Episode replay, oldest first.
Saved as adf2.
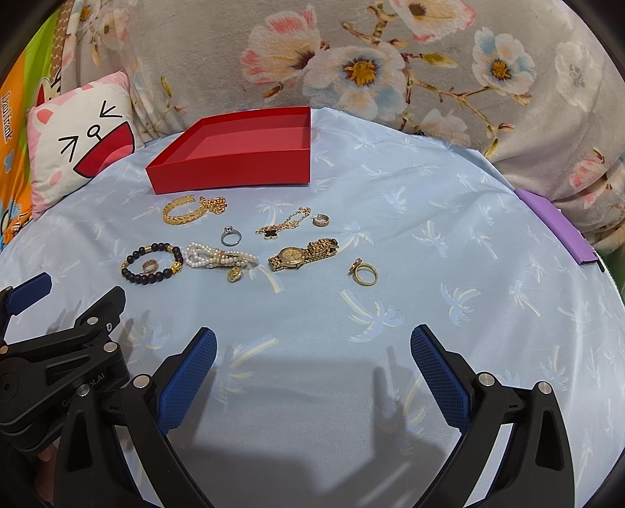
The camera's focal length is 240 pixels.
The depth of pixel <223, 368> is 13.3 cm.
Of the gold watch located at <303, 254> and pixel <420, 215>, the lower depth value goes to the gold watch located at <303, 254>.
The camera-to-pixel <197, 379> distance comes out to 8.7 cm.
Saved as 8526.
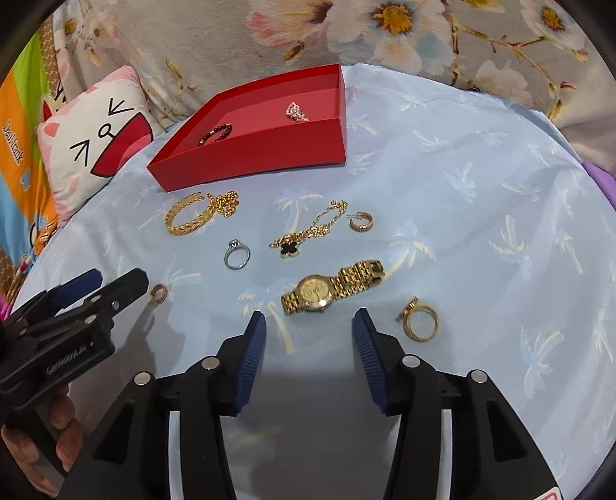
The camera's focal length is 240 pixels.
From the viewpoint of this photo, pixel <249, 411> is 10.2 cm away.
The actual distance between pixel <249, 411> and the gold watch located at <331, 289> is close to 8.3 cm.
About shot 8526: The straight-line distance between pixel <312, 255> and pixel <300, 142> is 11.2 cm.
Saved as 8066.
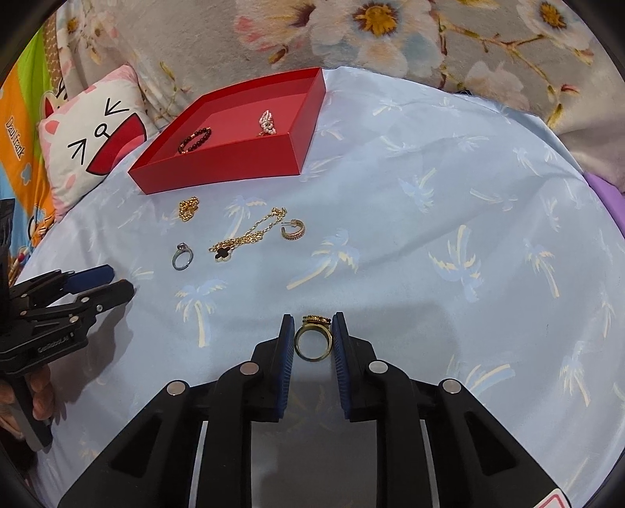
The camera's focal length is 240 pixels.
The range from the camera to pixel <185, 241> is 19.4 cm.
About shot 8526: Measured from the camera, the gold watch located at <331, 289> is 13.6 cm away.
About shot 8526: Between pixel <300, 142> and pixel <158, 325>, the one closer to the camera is pixel <158, 325>.
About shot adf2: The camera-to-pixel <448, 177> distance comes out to 34.4 cm.
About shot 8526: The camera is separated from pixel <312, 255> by 16.1 cm.
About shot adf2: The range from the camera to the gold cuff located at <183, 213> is 26.2 cm.
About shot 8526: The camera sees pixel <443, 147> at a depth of 21.3 cm.
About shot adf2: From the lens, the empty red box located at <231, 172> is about 28.6 cm away.
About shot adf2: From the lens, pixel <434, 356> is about 8.6 cm away.
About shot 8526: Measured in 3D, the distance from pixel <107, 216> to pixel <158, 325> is 28.7 cm.
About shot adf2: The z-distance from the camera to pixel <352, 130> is 41.7 cm.
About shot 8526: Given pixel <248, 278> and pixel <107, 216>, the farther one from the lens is pixel <107, 216>.
